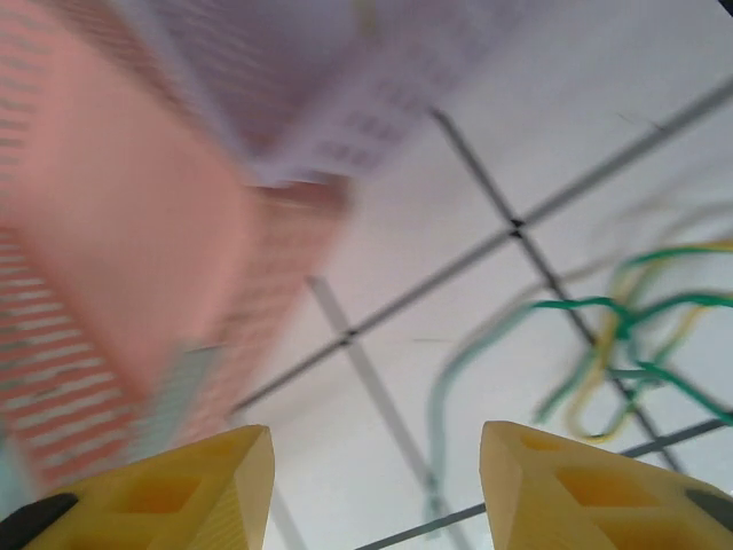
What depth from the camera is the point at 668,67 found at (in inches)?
6.46

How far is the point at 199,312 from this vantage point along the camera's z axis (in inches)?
11.03

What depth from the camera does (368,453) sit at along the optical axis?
0.768 ft

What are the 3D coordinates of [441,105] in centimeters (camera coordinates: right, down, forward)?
(3.4, -7.8, 20.2)

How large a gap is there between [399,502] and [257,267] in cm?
14.4

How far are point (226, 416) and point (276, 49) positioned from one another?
21.0 cm

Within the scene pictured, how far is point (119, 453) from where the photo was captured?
27.4 cm

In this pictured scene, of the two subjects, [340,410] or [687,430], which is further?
[340,410]

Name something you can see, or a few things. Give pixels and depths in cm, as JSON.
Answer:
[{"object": "pink basket", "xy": [115, 287], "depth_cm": 31.7}]

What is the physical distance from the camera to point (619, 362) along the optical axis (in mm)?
178

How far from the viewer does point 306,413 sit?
251 millimetres

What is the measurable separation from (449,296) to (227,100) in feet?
0.41

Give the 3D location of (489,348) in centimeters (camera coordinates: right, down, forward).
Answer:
(5.5, 3.1, 20.1)

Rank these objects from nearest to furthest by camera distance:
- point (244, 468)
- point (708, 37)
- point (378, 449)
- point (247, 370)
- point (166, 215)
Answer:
point (244, 468) → point (708, 37) → point (378, 449) → point (247, 370) → point (166, 215)

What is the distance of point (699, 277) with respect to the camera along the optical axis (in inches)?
6.46

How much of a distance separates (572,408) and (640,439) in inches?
1.04

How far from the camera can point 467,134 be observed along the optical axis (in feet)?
0.65

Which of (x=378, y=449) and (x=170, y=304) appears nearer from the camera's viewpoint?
(x=378, y=449)
